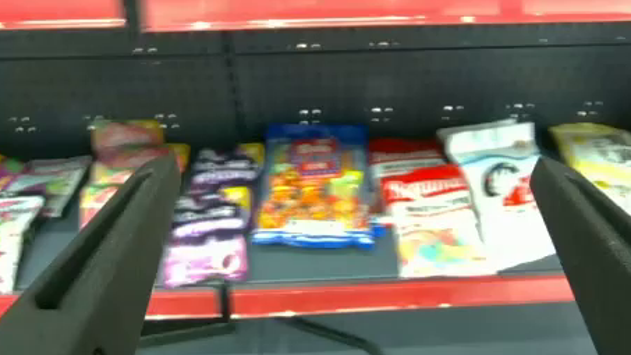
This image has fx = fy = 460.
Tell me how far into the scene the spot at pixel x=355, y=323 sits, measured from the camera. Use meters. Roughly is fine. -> 0.97
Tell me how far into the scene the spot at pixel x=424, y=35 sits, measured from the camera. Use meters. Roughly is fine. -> 0.67
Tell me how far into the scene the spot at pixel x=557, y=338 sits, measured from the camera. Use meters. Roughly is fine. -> 0.95
